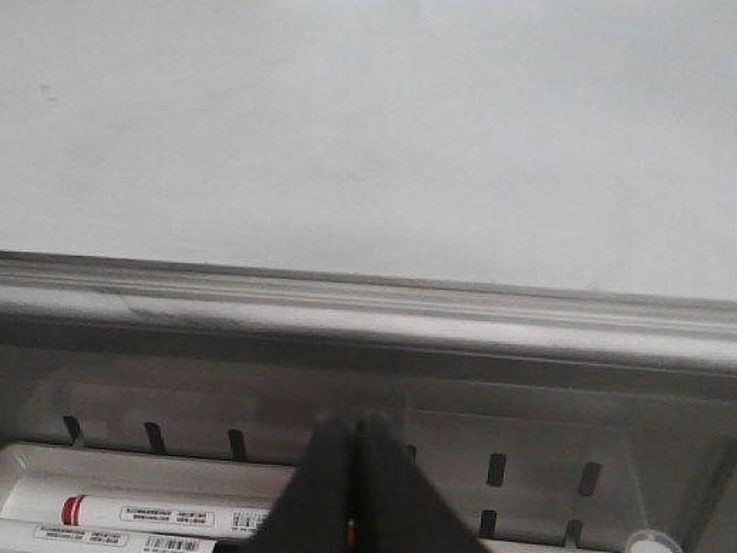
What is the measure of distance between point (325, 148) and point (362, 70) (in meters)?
0.026

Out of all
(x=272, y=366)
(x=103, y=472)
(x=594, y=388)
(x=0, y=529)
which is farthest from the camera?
(x=103, y=472)

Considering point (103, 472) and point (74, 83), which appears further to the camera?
point (103, 472)

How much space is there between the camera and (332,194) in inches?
8.49

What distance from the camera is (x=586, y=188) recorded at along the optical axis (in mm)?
209

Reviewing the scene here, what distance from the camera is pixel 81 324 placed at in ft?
0.730

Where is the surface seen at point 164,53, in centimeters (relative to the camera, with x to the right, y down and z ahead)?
(-6.5, -7.1, 22.0)

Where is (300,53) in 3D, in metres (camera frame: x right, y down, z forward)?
(-0.021, -0.069, 0.217)

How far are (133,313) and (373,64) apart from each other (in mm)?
108

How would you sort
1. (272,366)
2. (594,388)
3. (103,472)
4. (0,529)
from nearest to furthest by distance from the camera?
(594,388) < (272,366) < (0,529) < (103,472)

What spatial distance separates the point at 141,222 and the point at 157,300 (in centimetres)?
2.5

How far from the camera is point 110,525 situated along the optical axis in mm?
318

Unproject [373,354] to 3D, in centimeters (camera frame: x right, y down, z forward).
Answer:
(0.2, 2.7, 23.5)

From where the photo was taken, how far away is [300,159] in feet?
0.710

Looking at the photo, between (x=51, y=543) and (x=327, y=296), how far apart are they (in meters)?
0.195

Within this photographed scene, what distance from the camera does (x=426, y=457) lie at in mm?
298

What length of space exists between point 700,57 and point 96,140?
7.29 inches

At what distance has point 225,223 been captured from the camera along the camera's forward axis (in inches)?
8.62

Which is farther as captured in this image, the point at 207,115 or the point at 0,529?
the point at 0,529

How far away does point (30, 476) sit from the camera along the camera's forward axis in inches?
13.33

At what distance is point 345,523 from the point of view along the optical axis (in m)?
0.082

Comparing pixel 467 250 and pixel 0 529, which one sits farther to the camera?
pixel 0 529
